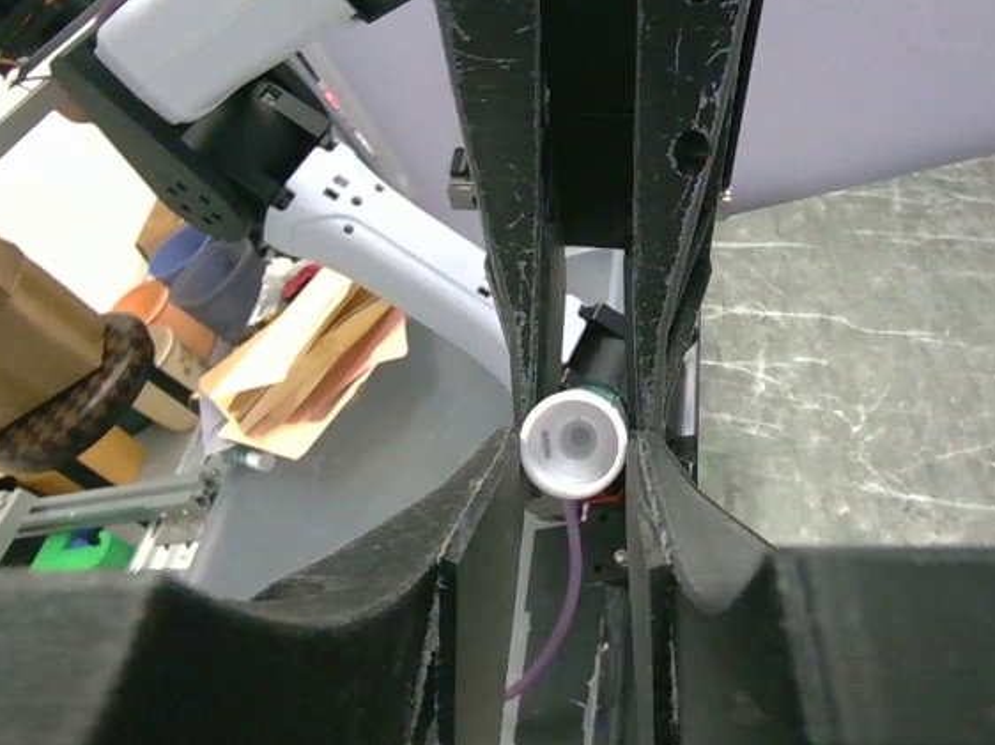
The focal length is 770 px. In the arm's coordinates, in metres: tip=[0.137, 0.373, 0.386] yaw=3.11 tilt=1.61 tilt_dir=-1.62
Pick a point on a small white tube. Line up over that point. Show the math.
Small white tube: at (576, 423)
Spot straight below the gripper: (579, 446)
Error right in the image ≈ 0.003 m
Error up in the image ≈ 0.000 m
Image right, in the arm's axes = (cos(yaw), sin(yaw)) = (cos(3.11), sin(3.11)) = (-1.000, 0.032)
Image up, in the arm's axes = (-sin(yaw), cos(yaw)) = (-0.032, -1.000)
Move = error right × image right + error up × image up = 0.003 × (-1.000, 0.032) + 0.000 × (-0.032, -1.000) = (-0.003, 0.000) m
New position = tip + move = (0.137, 0.373) + (-0.003, 0.000) = (0.134, 0.373) m
Distance to move = √((-0.003)² + 0.000²) = 0.003 m
Lined up before moving (within 0.02 m)? 0.003 < 0.02, so yes
